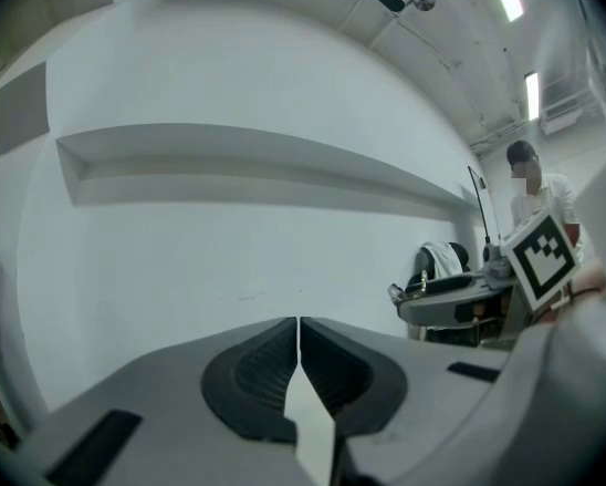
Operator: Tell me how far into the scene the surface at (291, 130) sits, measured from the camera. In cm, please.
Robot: Approximately 41.4 centimetres.
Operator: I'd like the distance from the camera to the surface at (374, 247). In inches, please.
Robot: Close to 28.3 inches.
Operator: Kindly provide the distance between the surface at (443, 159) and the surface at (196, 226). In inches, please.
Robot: Roughly 61.5 inches in a straight line.
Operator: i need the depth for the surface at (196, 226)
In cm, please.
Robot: 43.6 centimetres.
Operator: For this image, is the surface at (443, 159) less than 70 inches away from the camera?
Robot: Yes
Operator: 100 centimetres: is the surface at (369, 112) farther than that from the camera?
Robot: No
